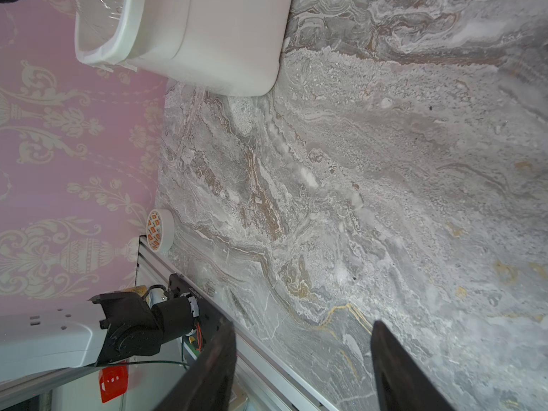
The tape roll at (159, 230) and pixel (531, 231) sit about 59.0 cm from each other.
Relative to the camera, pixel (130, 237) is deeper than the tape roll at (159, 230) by 12.7 cm.
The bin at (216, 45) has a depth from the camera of 25.8 cm.
